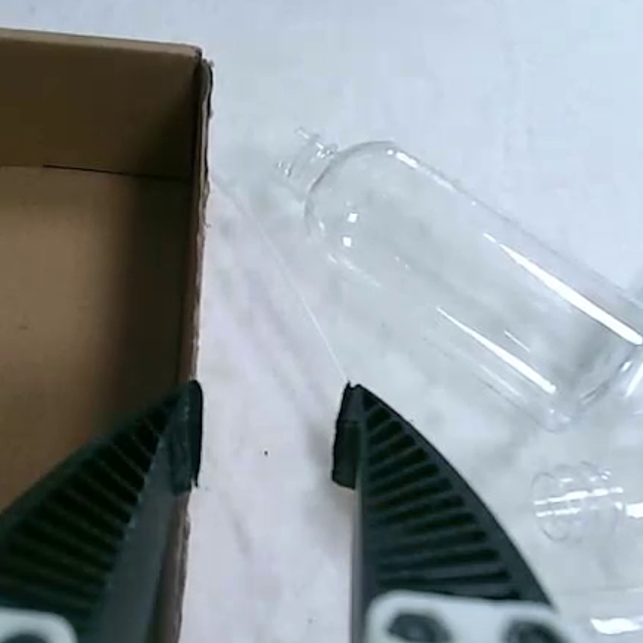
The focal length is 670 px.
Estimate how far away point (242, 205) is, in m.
0.228
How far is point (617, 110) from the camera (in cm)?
26.5
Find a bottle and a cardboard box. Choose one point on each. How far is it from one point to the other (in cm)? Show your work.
Bottle: pixel (456, 275), depth ≈ 22.3 cm
Cardboard box: pixel (14, 309), depth ≈ 20.3 cm
Difference in the image plane ≈ 14.1 cm
Depth difference = 22.3 − 20.3 = 2.0 cm
Distance = √(difference in the image plane² + depth difference²) = √(14.1² + 2.0²) = 14.2 cm
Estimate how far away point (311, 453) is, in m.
0.192
